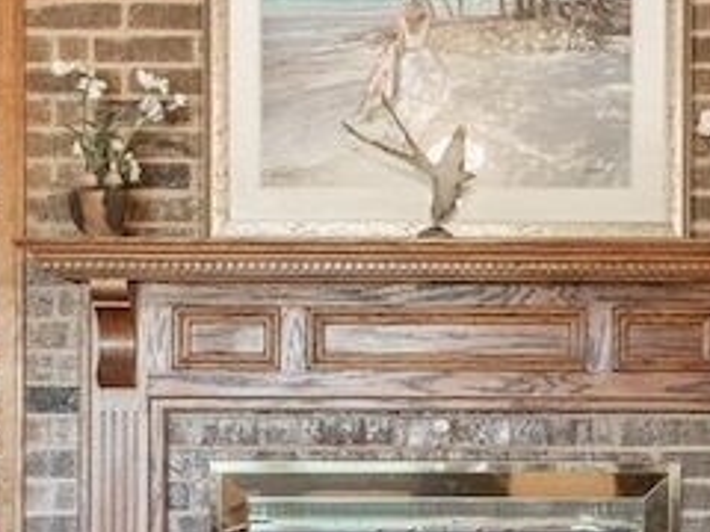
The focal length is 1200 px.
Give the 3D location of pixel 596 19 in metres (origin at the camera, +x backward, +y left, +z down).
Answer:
(-2.82, -0.56, -0.57)

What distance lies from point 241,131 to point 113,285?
470 millimetres

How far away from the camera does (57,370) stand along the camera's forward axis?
2.85 metres

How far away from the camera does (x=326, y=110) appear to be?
113 inches

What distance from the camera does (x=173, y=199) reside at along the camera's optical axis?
287 centimetres

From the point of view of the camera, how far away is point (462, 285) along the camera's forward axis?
2748mm

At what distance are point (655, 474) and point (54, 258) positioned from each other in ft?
4.71

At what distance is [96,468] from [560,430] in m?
1.08

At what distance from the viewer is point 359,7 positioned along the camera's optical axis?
2.88m

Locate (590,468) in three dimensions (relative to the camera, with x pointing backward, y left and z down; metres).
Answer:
(-2.72, -0.55, 0.47)

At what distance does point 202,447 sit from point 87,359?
1.11ft

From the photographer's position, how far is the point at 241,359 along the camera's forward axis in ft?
9.14

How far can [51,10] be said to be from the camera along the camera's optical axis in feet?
9.60

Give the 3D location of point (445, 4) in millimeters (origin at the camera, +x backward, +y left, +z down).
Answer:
(-2860, -216, -607)

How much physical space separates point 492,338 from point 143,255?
797 millimetres

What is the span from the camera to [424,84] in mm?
2844

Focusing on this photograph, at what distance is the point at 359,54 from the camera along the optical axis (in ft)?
9.40

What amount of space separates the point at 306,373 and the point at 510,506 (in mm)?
566
